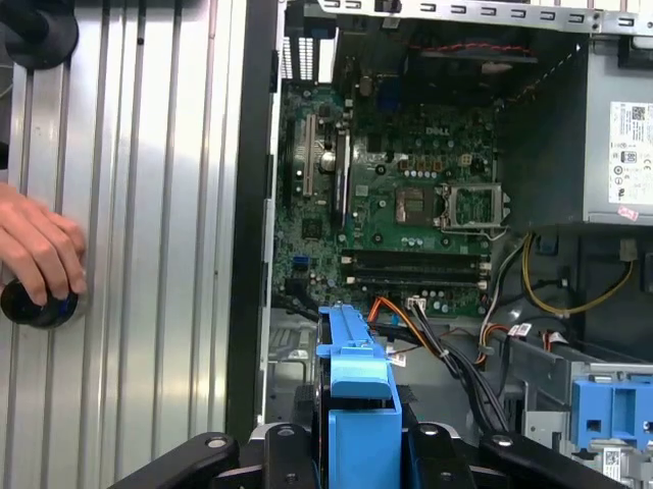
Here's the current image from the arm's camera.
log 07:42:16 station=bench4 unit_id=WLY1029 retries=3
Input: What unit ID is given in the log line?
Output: WLY1029
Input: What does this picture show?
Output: A gripper holds a blue plastic part over an open computer case with a circuit board and cables inside, while a hand rests at the left.
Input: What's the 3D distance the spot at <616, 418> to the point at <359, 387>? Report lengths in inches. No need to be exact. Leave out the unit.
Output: 11
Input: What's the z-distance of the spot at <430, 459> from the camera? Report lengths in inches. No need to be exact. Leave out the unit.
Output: 4
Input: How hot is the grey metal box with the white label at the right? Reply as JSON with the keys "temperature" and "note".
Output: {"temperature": null, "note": "The photo can't show how hot the box is."}
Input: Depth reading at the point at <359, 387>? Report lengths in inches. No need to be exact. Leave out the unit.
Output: 5
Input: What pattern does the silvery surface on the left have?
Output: Long parallel grooves
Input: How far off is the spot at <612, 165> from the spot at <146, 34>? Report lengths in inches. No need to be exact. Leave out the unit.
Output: 19
